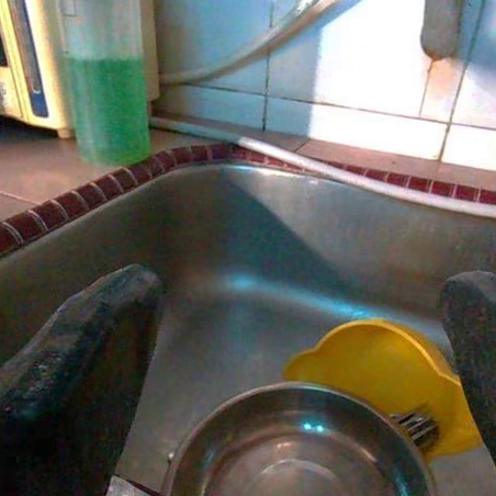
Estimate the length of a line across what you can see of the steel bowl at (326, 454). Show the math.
Physical size ~ 16.6 cm
Opposite edges: (175, 454), (420, 454)
Size in the image = 420 - 175 = 245 px
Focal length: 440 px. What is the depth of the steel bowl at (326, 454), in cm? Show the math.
Depth = focal length * physical size / size in the image = 440 * 16.6 / 245 = 29.8 cm
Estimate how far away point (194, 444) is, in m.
0.304
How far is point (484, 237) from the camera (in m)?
0.364
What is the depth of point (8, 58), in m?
0.363
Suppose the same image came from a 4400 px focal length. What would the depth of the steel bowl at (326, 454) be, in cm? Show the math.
Depth = focal length * physical size / size in the image = 4400 * 16.6 / 245 = 298.1 cm
